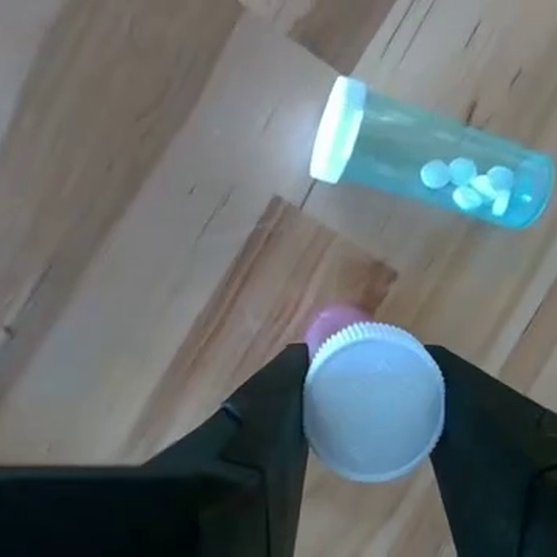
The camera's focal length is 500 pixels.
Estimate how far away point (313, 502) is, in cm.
15.7
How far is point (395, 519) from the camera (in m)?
0.162
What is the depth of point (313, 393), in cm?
8.7
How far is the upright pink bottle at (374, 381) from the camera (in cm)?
8.8
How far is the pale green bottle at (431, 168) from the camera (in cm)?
14.8
